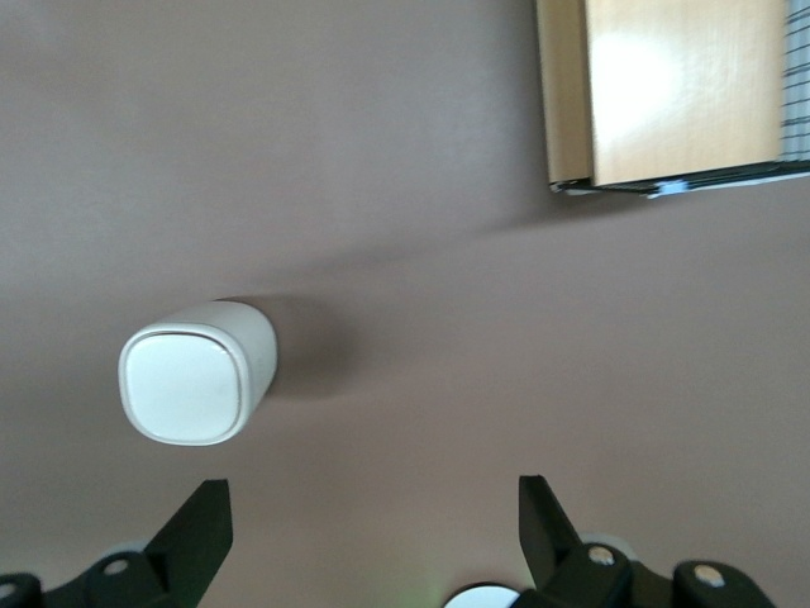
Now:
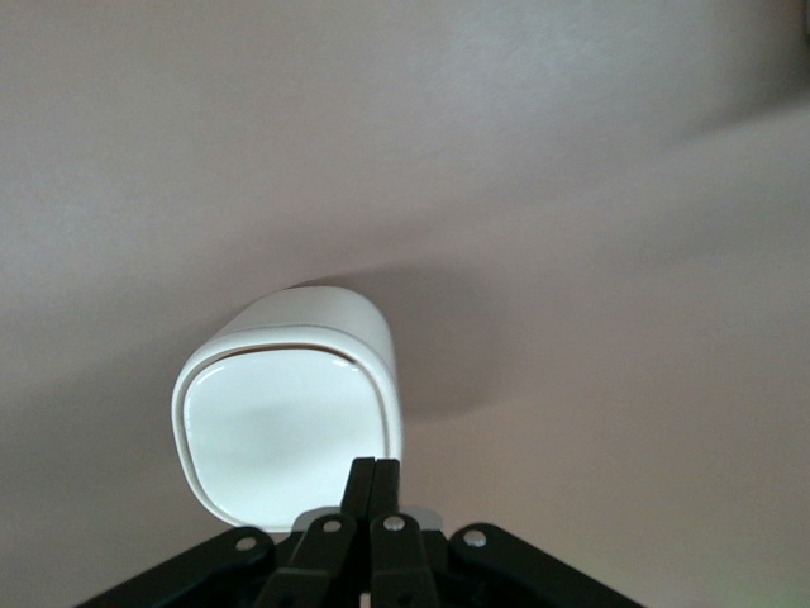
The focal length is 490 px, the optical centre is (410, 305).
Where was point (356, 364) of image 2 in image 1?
[227, 351]
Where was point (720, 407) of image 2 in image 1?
[505, 418]
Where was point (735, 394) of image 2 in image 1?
[516, 411]
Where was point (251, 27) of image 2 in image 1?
[206, 139]
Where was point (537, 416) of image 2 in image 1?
[376, 408]
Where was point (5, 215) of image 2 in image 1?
[41, 234]
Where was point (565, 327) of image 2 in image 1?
[396, 349]
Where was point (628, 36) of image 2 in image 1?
[440, 169]
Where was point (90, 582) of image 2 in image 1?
[60, 488]
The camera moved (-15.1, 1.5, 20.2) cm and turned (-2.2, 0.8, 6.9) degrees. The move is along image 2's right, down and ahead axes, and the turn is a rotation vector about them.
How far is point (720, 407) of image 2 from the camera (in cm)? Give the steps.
In image 1: (505, 418)
Lens distortion: small
Without the rotation = (505, 418) rotated by (2.2, -0.8, -6.9) degrees = (509, 386)
Disparity in x = 509 - 720 = -211 px
Pixels from centre = 509 - 410 = 99 px
Depth = (focal length * move right - pixels from centre * move ahead) / disparity = (490 * (-15.1) - 99 * 20.2) / (-211) = (-7399 - 1999.8) / (-211) = -9398.8 / (-211) = 44.5 cm
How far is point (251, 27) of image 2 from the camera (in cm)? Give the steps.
In image 1: (206, 139)
Lens distortion: small
Without the rotation = (206, 139) rotated by (2.2, -0.8, -6.9) degrees = (175, 143)
Disparity in y = 143 - 27 = 116 px
Pixels from centre = 143 - 305 = -162 px
Depth = (focal length * move down - pixels from centre * move ahead) / disparity = (490 * 1.5 - (-162) * 20.2) / 116 = (735 - (-3272.4)) / 116 = 4007.4 / 116 = 34.5 cm
